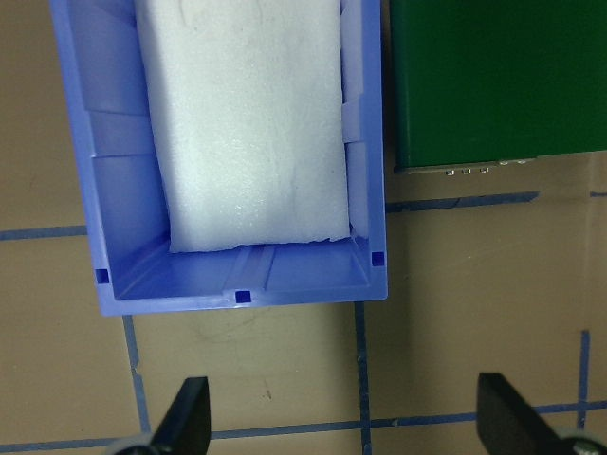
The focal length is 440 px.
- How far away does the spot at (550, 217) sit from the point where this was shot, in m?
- 0.440 m
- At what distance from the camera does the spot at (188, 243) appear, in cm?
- 40.4 cm
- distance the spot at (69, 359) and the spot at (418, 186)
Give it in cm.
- 40.2 cm
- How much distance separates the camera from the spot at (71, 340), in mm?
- 457 mm
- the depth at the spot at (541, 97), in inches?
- 13.6 in
